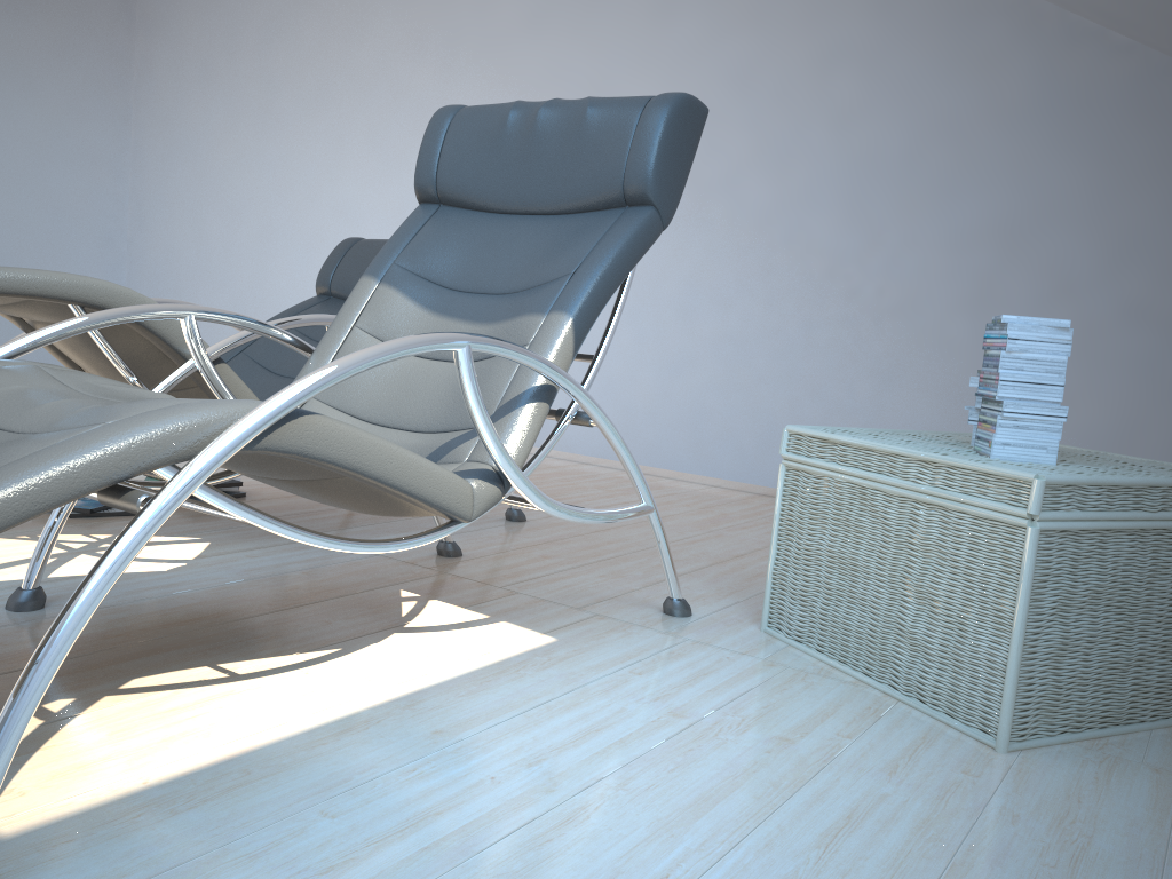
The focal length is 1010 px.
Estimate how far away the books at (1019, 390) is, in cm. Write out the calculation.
Edge pixels: (1019, 316), (1019, 462)
True size: about 30.6 cm
Size in pixels = 462 - 316 = 146 px
Distance from the camera = focal length * true size / size in pixels = 1010 * 30.6 / 146 = 211.7 cm
